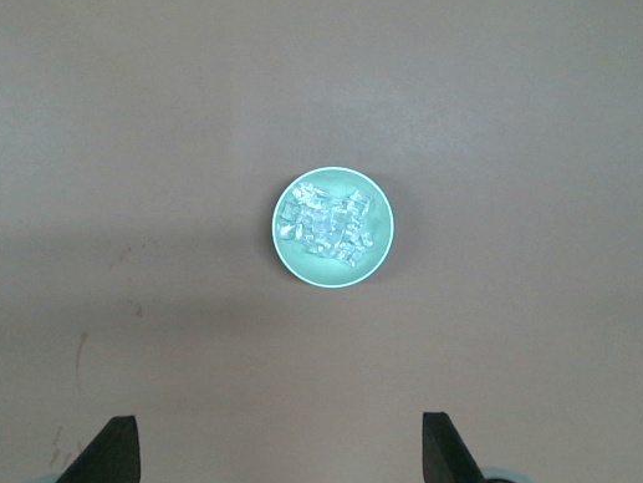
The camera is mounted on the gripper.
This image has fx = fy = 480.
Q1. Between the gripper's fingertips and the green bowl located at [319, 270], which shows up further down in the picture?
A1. the gripper's fingertips

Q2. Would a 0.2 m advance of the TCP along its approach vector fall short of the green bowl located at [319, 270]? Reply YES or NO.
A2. YES

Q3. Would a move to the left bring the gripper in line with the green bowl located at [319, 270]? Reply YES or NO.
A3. NO

